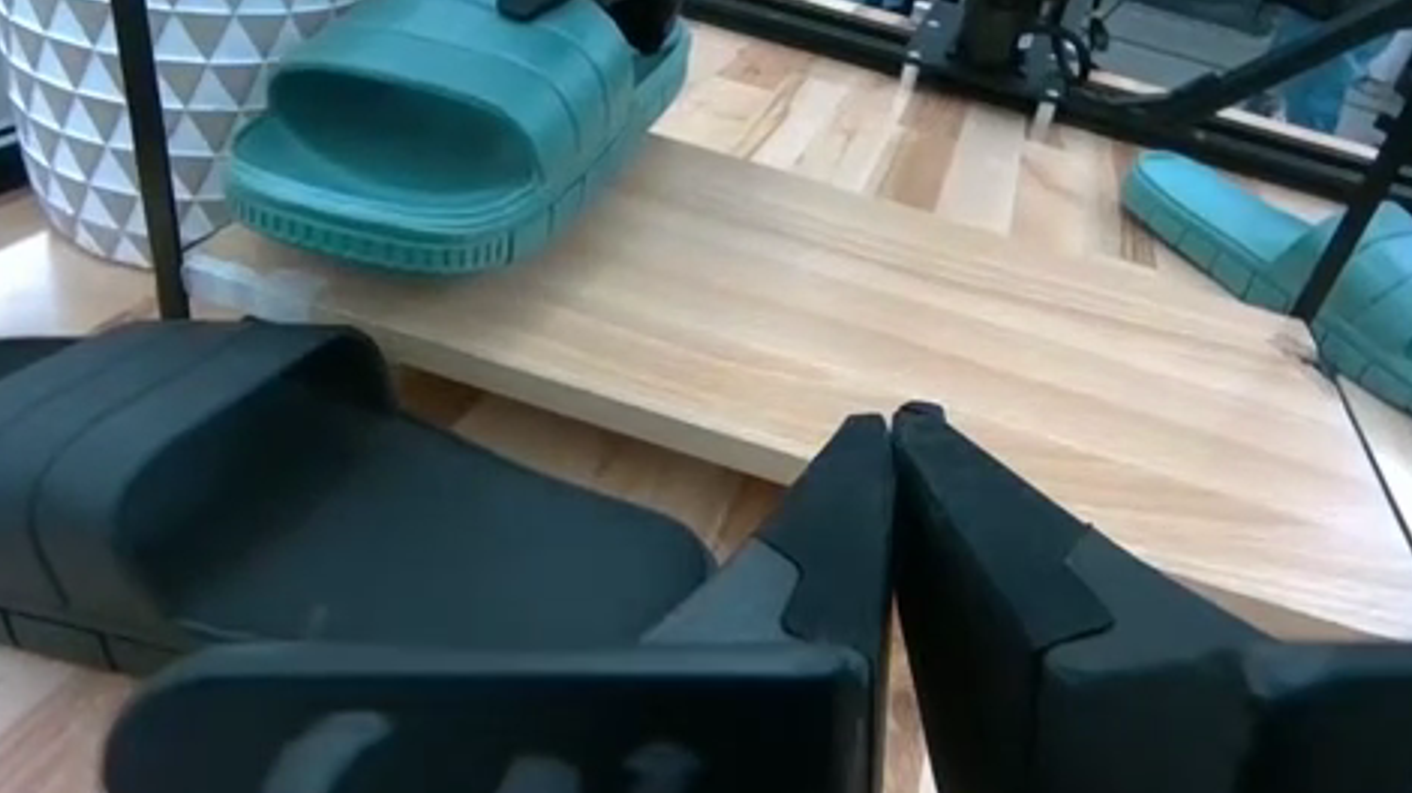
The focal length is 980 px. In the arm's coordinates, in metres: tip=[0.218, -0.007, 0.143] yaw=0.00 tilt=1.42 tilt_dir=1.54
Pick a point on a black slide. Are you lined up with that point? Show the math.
Black slide: at (127, 497)
Where the gripper would land if lowered straight down: below the picture
Offset right in the picture ≈ -0.135 m
Offset up in the picture ≈ 0.073 m
Picture right, in the arm's axes = (cos(yaw), sin(yaw)) = (cos(0.00), sin(0.00)) = (1.000, 0.000)
Picture up, in the arm's axes = (-sin(yaw), cos(yaw)) = (0.000, 1.000)
Move = offset right × picture right + offset up × picture up = -0.135 × (1.000, 0.000) + 0.073 × (0.000, 1.000) = (-0.135, 0.073) m
Goal = tip + move = (0.218, -0.007) + (-0.135, 0.073) = (0.083, 0.066) m
Length of the move = √((-0.135)² + 0.073²) = 0.153 m
Lined up (within 0.02 m)? 0.153 ≥ 0.02, so no
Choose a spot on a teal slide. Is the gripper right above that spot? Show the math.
Teal slide: at (455, 124)
Where the gripper would land if lowered straight down: below the picture
Offset right in the picture ≈ -0.108 m
Offset up in the picture ≈ 0.208 m
Picture right, in the arm's axes = (cos(yaw), sin(yaw)) = (cos(0.00), sin(0.00)) = (1.000, 0.000)
Picture up, in the arm's axes = (-sin(yaw), cos(yaw)) = (0.000, 1.000)
Move = offset right × picture right + offset up × picture up = -0.108 × (1.000, 0.000) + 0.208 × (0.000, 1.000) = (-0.108, 0.208) m
Goal = tip + move = (0.218, -0.007) + (-0.108, 0.208) = (0.110, 0.201) m
Length of the move = √((-0.108)² + 0.208²) = 0.234 m
Lined up (within 0.02 m)? 0.234 ≥ 0.02, so no
